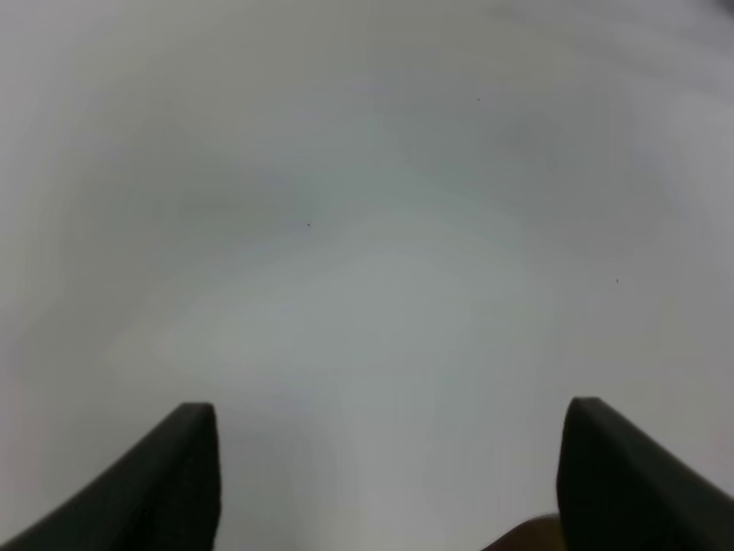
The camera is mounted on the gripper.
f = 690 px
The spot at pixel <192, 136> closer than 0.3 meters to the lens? No.
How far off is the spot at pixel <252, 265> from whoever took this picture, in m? About 0.375 meters.
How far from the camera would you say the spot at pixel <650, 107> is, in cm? About 45.5 centimeters.
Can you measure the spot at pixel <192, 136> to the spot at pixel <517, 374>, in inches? About 9.2 inches.
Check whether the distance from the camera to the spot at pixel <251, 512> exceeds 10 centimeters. Yes.
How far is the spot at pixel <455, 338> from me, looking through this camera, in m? About 0.363 meters.
